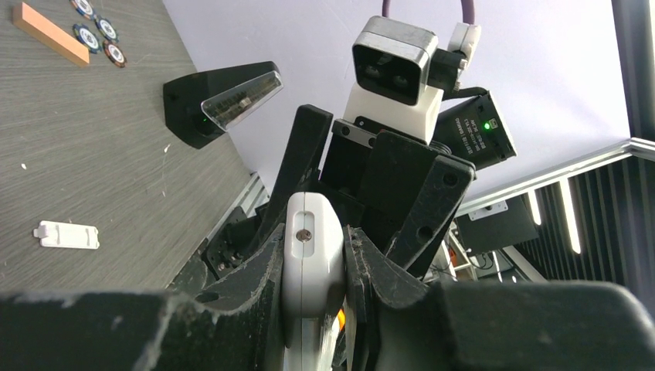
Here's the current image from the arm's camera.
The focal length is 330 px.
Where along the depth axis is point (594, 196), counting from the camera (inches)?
125 inches.

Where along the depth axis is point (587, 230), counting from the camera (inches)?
139 inches.

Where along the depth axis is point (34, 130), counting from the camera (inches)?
13 inches.

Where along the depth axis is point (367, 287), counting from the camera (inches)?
3 inches.

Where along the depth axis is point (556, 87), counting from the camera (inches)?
32 inches.

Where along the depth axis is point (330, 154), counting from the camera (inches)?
9 inches.

